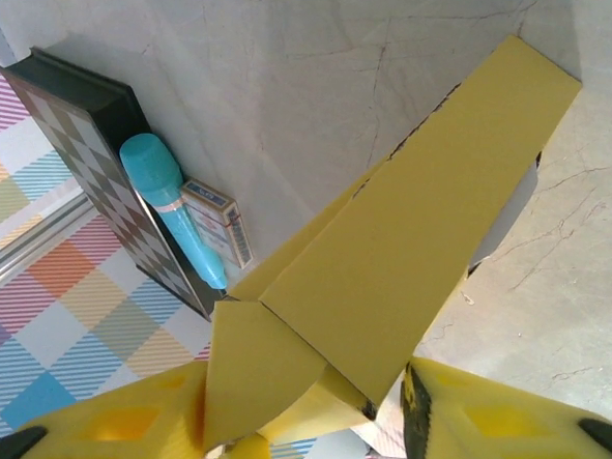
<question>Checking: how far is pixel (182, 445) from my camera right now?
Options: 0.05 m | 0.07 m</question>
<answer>0.07 m</answer>
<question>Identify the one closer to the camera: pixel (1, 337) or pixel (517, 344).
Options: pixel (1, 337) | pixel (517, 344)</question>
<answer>pixel (517, 344)</answer>
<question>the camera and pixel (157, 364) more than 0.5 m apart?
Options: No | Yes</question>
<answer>Yes</answer>
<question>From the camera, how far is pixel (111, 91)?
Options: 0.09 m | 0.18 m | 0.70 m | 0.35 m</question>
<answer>0.35 m</answer>
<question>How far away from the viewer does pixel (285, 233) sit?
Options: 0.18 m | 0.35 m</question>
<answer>0.35 m</answer>
